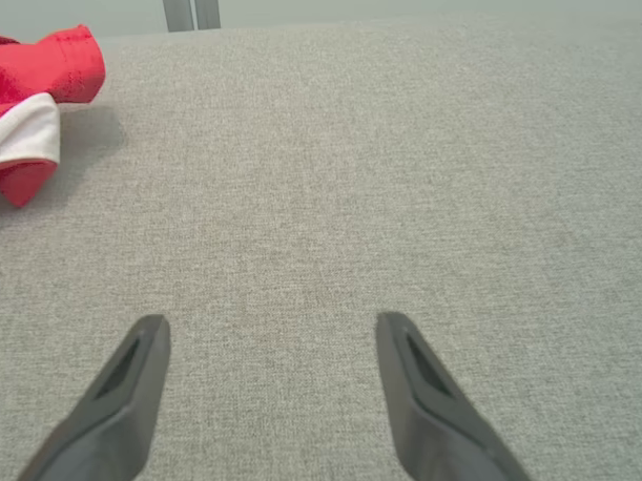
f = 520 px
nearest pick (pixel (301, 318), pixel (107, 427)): pixel (107, 427)
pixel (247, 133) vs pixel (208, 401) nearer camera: pixel (208, 401)
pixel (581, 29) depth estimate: 45.1 cm
